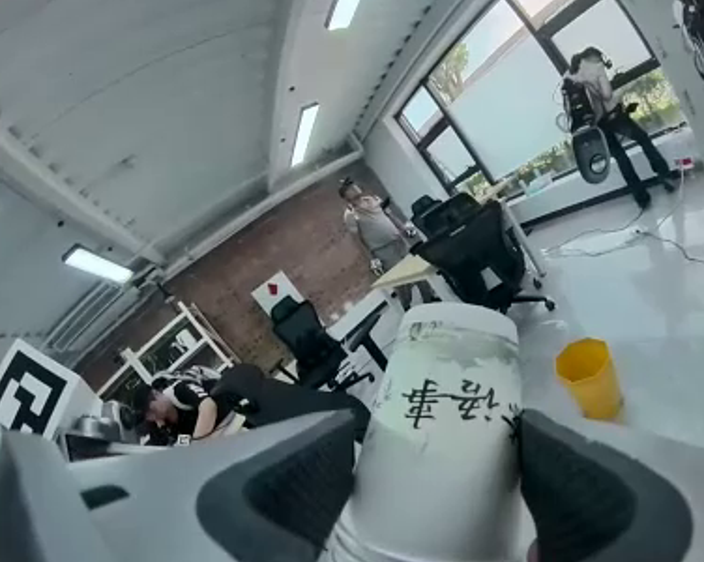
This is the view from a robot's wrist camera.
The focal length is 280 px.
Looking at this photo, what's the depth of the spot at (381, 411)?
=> 0.1 metres from the camera.
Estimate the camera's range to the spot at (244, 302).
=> The depth is 4.4 metres.
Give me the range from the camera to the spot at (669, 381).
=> Depth: 0.6 metres.
